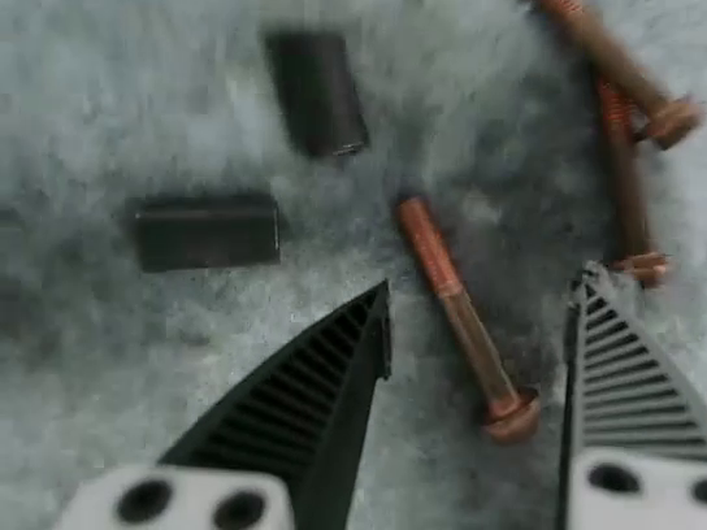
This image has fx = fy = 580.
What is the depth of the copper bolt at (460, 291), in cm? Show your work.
Physical size ≈ 7.7 cm
Opposite edges: (421, 198), (522, 436)
Apparent size = √((522 − 421)² + (436 − 198)²) = 259 px
Depth = focal length × physical size / apparent size = 580 × 7.7 / 259 = 17.2 cm
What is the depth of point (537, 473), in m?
0.189
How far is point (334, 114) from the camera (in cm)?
17.2
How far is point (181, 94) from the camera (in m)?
0.173
